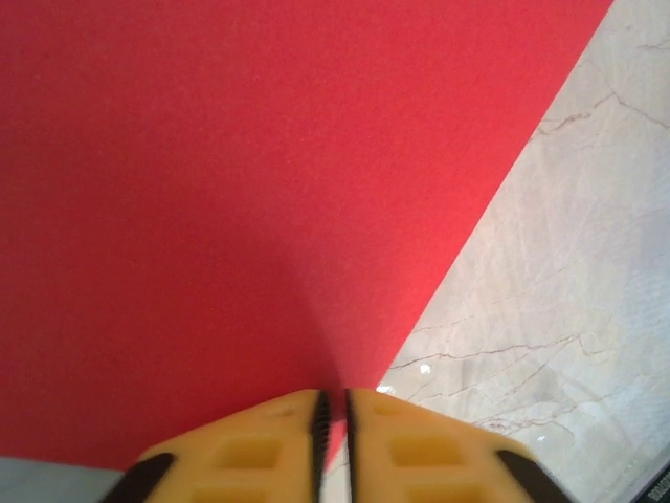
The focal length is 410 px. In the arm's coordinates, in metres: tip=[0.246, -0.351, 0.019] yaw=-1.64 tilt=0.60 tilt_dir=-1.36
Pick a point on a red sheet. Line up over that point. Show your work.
Red sheet: at (242, 200)
Where the gripper would land: (330, 406)
Error right in the image: about -0.017 m
Error up in the image: about 0.049 m
Image right, in the arm's axes = (cos(yaw), sin(yaw)) = (cos(-1.64), sin(-1.64)) = (-0.069, -0.998)
Image up, in the arm's axes = (-sin(yaw), cos(yaw)) = (0.998, -0.069)
Move = error right * image right + error up * image up = -0.017 * (-0.069, -0.998) + 0.049 * (0.998, -0.069) = (0.050, 0.014) m
Goal = tip + move = (0.246, -0.351) + (0.050, 0.014) = (0.296, -0.337) m
Distance to move = sqrt(0.050^2 + 0.014^2) = 0.052 m
Lined up to begin with (within 0.02 m)? 0.052 >= 0.02, so no
